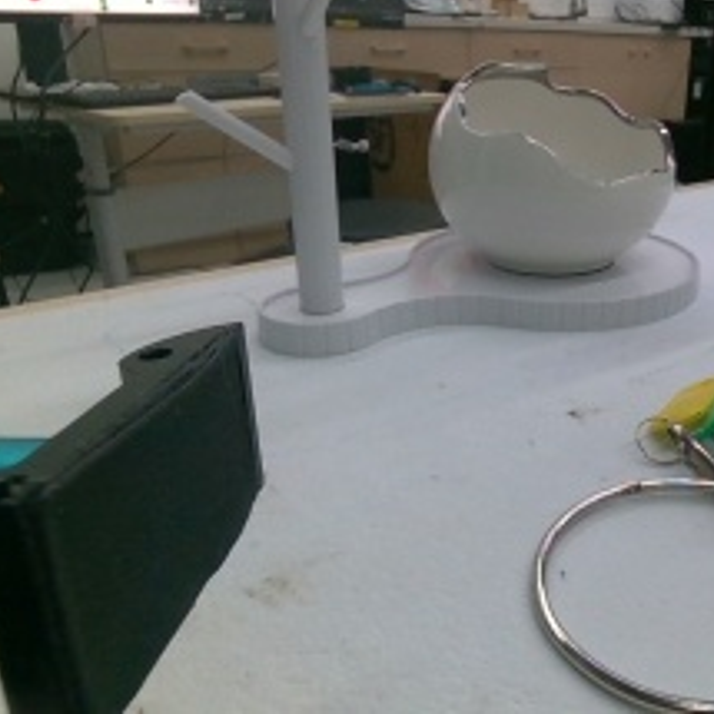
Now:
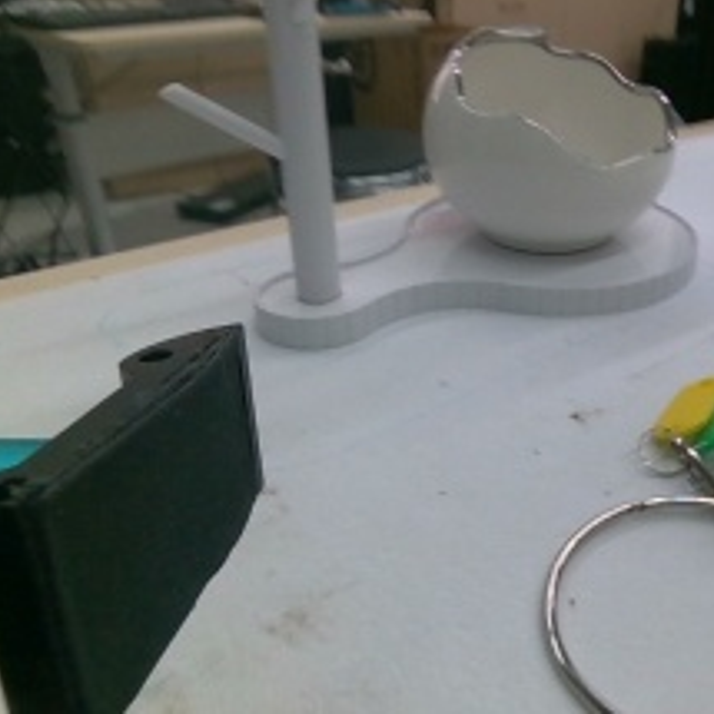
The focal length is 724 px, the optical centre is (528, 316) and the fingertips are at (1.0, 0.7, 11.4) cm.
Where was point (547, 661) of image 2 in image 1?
[535, 625]
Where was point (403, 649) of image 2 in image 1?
[385, 612]
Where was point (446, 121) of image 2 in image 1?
[450, 148]
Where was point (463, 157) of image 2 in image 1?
[467, 182]
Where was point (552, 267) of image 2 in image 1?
[554, 286]
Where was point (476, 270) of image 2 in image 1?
[478, 288]
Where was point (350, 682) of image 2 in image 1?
[328, 641]
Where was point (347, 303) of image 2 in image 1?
[348, 314]
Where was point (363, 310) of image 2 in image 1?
[365, 319]
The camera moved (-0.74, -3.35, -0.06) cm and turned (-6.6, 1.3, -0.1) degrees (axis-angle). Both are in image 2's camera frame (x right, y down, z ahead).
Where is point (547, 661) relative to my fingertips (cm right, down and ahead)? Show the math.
Same point in image 1: (535, 625)
Lens distortion: small
With the camera's turn undone = (535, 625) rotated by (6.6, -1.3, 0.1) degrees = (518, 531)
Parallax in y = 531 - 661 = -130 px
Pixels from centre = 531 - 316 = 215 px
Depth = (focal length * move down - pixels from centre * move ahead) / parallax = (724 * (-3.35) - 215 * (-0.06)) / (-130) = (-2425.4 - (-12.9)) / (-130) = -2412.5 / (-130) = 18.6 cm
Right of the camera = (x - centre x) * depth / focal length = (547 - 528) * 18.6 / 724 = 0.5 cm
Down from the camera = (y - centre y) * depth / focal length = (661 - 316) * 18.6 / 724 = 8.9 cm
From the fingertips = (right, down, depth) - fingertips = (0.5, 8.9, 18.6) - (1.0, 0.7, 11.4) = (-0.5, 8.2, 7.2) cm
Would closing now pinch that exact spot? no
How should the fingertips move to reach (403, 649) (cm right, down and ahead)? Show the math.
Same point in image 1: (385, 612)
Lens distortion: small
With the camera's turn undone = (385, 612) rotated by (6.6, -1.3, 0.1) degrees = (373, 520)
Parallax in y = 520 - 649 = -129 px
Pixels from centre = 520 - 316 = 204 px
Depth = (focal length * move down - pixels from centre * move ahead) / parallax = (724 * (-3.35) - 204 * (-0.06)) / (-129) = (-2425.4 - (-12.24)) / (-129) = -2413.16 / (-129) = 18.7 cm
Right of the camera = (x - centre x) * depth / focal length = (403 - 528) * 18.7 / 724 = -3.2 cm
Down from the camera = (y - centre y) * depth / focal length = (649 - 316) * 18.7 / 724 = 8.6 cm
From the fingertips = (right, down, depth) - fingertips = (-3.2, 8.6, 18.7) - (1.0, 0.7, 11.4) = (-4.2, 7.9, 7.3) cm
Would closing now pinch that exact spot? no
